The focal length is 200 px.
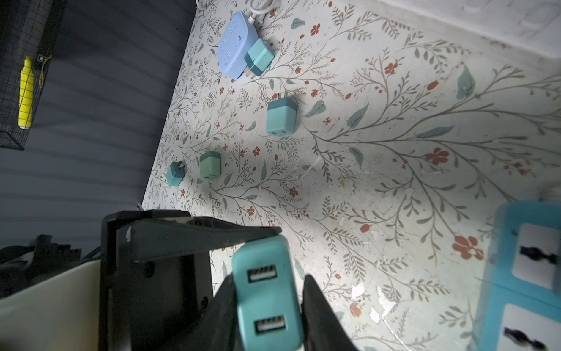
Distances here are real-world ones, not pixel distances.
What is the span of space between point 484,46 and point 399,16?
87 millimetres

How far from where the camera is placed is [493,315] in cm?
14.3

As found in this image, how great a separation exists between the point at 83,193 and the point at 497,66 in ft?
2.812

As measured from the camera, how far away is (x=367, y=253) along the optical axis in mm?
219

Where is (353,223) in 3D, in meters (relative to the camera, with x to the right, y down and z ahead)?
(0.081, 0.051, 0.233)

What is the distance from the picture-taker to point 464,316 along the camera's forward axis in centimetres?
17.1

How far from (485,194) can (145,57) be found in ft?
2.590

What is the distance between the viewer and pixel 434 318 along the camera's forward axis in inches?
7.13

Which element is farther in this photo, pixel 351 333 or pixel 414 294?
pixel 351 333

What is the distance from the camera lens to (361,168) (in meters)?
0.236

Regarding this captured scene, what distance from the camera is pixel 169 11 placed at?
1.958 ft

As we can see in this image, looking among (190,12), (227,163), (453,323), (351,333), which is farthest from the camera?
(190,12)

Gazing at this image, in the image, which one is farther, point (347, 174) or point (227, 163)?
point (227, 163)

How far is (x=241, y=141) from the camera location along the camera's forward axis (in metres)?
0.378

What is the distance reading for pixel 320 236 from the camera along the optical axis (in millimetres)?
254

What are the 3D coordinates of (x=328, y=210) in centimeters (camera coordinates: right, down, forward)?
(5.8, 4.1, 25.3)

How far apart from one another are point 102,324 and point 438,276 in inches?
9.64

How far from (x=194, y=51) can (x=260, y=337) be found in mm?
683

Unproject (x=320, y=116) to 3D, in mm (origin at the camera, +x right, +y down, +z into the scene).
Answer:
(54, -78, 281)

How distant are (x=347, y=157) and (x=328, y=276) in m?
0.134

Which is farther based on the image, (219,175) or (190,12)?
(190,12)

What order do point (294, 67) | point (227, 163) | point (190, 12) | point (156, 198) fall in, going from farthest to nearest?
1. point (190, 12)
2. point (156, 198)
3. point (227, 163)
4. point (294, 67)

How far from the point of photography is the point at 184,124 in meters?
0.539
